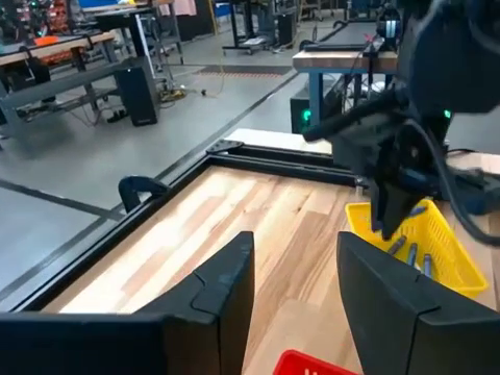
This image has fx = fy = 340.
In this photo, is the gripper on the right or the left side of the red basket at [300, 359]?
Left.
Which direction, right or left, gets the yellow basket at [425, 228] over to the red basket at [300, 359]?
Left.
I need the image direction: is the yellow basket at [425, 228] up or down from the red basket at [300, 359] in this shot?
Up.
